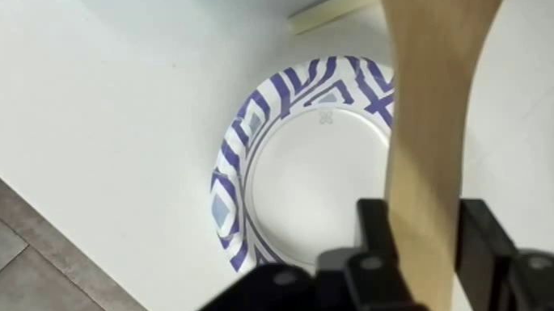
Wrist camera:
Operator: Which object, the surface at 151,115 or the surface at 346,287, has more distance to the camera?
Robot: The surface at 151,115
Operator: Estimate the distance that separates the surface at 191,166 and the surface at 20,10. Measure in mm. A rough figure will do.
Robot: Around 118 mm
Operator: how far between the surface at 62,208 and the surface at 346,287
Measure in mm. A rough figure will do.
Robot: Around 247 mm
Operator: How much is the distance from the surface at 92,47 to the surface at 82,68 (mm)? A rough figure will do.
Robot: Around 12 mm
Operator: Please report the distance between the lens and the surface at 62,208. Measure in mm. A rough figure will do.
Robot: Around 330 mm
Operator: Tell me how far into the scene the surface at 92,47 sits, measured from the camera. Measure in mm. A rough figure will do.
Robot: Around 326 mm
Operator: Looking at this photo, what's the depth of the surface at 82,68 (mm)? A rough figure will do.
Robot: Around 326 mm
